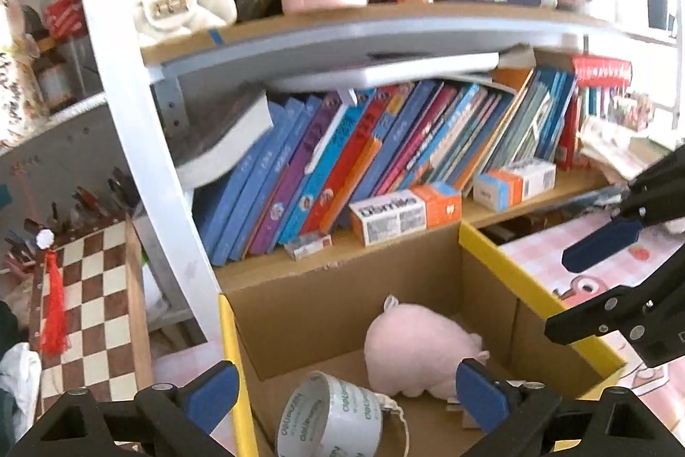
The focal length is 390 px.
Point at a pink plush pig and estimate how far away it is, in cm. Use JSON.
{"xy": [417, 346], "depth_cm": 30.9}
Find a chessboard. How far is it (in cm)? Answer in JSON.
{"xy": [87, 307], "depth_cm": 33.7}
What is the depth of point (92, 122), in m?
0.499
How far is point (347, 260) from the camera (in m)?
0.341
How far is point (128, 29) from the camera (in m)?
0.249
